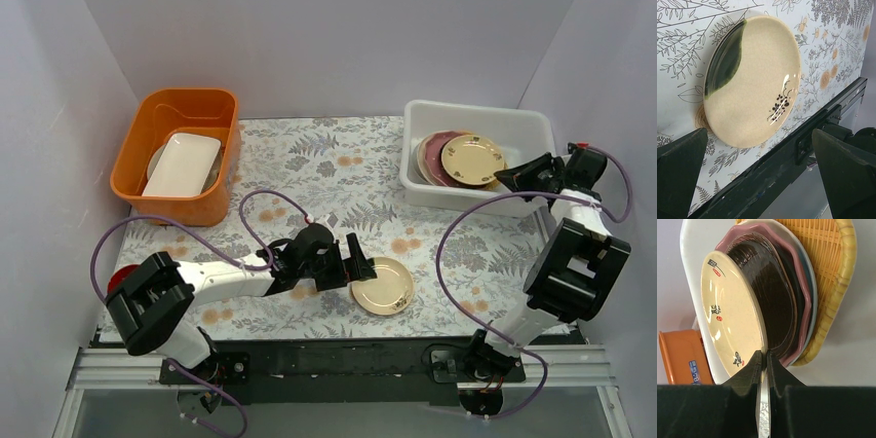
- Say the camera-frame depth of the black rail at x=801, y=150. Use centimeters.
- 37.6 cm
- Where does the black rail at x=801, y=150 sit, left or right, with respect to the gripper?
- right
